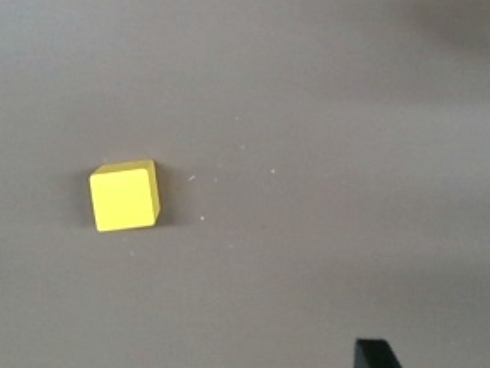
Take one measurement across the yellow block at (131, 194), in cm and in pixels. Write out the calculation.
True size ≈ 5.5 cm
Edges: (92, 200), (158, 191)
Apparent size = √((158 - 92)² + (200 - 191)²) = 67 px
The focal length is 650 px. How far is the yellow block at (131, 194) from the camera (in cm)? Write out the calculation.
Depth = focal length · true size / apparent size = 650 · 5.5 / 67 = 53.4 cm
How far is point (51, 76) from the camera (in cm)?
58.2
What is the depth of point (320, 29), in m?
0.57
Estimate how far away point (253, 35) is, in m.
0.57
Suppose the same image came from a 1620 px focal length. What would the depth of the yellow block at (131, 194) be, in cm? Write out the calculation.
Depth = focal length · true size / apparent size = 1620 · 5.5 / 67 = 133.0 cm
